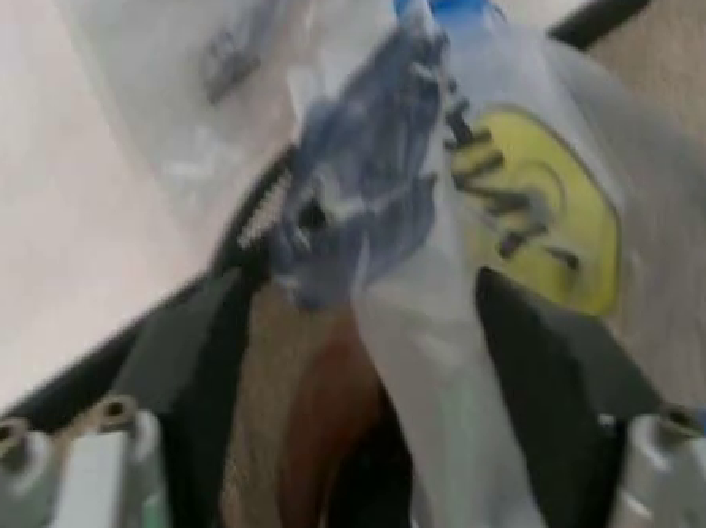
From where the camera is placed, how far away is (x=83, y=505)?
6.9 centimetres

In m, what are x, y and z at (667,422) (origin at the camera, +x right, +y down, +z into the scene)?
(0.052, 0.020, 0.087)

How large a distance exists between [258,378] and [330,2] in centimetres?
25.9

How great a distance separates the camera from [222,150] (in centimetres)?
33.5

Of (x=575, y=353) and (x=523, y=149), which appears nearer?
(x=575, y=353)

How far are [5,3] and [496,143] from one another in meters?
0.281

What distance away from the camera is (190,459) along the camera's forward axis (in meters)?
0.092

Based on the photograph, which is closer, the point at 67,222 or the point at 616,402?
the point at 616,402

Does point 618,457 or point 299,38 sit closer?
point 618,457

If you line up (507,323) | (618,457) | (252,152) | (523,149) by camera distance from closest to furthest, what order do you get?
(618,457) → (507,323) → (523,149) → (252,152)

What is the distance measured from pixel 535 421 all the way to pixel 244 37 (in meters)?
0.270

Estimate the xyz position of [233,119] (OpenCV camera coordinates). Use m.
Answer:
(-0.078, -0.070, 0.334)

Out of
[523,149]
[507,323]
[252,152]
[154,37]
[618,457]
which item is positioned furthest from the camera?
[252,152]

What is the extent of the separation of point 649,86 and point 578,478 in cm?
64.9

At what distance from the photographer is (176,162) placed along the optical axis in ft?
1.025

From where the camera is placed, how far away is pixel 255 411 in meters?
0.469

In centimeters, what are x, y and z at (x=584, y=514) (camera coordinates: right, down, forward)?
(4.2, 3.4, 9.3)

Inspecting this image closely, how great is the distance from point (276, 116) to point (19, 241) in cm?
20.3

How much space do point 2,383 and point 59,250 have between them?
116 millimetres

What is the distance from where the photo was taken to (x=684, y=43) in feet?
2.179

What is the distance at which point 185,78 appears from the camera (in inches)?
11.85

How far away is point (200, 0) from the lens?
29.2cm

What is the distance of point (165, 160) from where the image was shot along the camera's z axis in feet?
1.007
